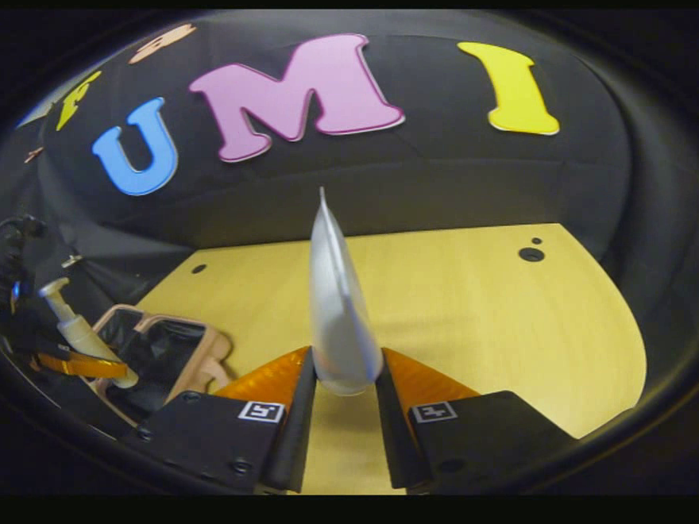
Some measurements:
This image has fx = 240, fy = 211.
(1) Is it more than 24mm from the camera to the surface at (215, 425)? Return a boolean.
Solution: True
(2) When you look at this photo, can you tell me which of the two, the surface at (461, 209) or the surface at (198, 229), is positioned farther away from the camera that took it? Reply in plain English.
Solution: The surface at (198, 229) lies farther out.
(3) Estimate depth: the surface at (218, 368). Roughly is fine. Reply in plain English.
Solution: Close to 297mm.
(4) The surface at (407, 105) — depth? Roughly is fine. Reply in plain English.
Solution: I'd estimate 337mm.
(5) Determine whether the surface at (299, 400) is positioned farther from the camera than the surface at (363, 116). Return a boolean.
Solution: False
